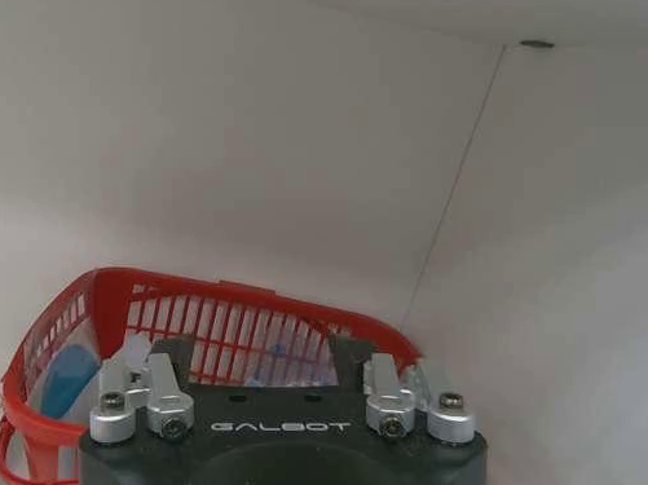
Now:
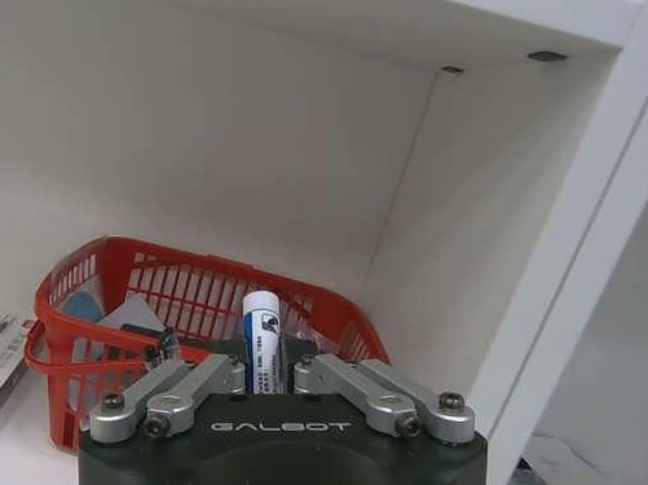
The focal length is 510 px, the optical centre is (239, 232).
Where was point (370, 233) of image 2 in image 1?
[417, 247]
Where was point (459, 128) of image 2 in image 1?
[557, 127]
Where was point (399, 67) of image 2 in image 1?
[455, 41]
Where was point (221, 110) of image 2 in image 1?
[230, 105]
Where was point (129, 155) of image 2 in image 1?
[118, 166]
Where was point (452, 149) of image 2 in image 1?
[545, 154]
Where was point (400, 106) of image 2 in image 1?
[456, 91]
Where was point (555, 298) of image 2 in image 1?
out of view
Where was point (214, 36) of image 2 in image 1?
[217, 11]
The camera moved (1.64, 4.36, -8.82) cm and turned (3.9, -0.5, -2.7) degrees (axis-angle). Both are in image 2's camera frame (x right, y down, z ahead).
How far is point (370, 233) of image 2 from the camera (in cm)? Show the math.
Same point in image 1: (417, 247)
Lens distortion: small
Without the rotation = (417, 247) rotated by (-3.9, 0.5, 2.7) degrees = (421, 291)
Disparity in y = 291 − 233 = 58 px
Pixels from centre = 291 − 232 = 59 px
Depth = (focal length × move down − pixels from centre × move ahead) ÷ disparity = (510 × 4.36 − 59 × (-8.82)) ÷ 58 = (2223.6 − (-520.38)) ÷ 58 = 2743.98 ÷ 58 = 47.3 cm
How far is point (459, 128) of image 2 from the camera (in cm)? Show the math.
Same point in image 1: (557, 127)
Lens distortion: small
Without the rotation = (557, 127) rotated by (-3.9, 0.5, 2.7) degrees = (564, 177)
Disparity in x = 564 − 459 = 105 px
Pixels from centre = 564 − 239 = 325 px
Depth = (focal length × move right − pixels from centre × move ahead) ÷ disparity = (510 × 1.64 − 325 × (-8.82)) ÷ 105 = (836.4 − (-2866.5)) ÷ 105 = 3702.9 ÷ 105 = 35.3 cm
